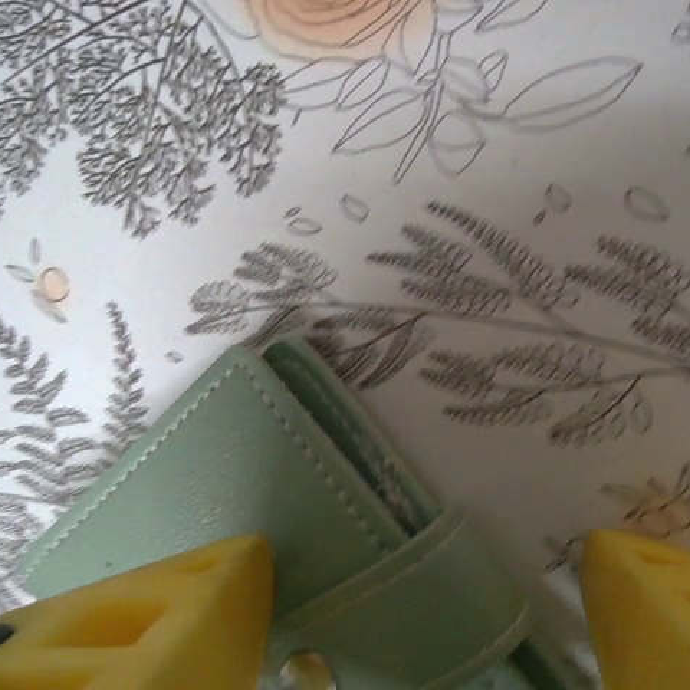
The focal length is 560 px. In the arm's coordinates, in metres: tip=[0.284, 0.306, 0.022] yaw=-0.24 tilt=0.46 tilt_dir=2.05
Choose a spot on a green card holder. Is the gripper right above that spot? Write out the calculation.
Green card holder: pixel (230, 496)
Where the gripper would land: (428, 558)
Offset right in the image ~ -0.034 m
Offset up in the image ~ 0.009 m
Image right, in the arm's axes = (cos(yaw), sin(yaw)) = (cos(-0.24), sin(-0.24)) = (0.971, -0.238)
Image up, in the arm's axes = (-sin(yaw), cos(yaw)) = (0.238, 0.971)
Move = offset right * image right + offset up * image up = -0.034 * (0.971, -0.238) + 0.009 * (0.238, 0.971) = (-0.031, 0.017) m
Target = tip + move = (0.284, 0.306) + (-0.031, 0.017) = (0.253, 0.323) m
Distance to move = sqrt((-0.031)**2 + 0.017**2) = 0.035 m
Lined up (within 0.02 m)? 0.035 >= 0.02, so no
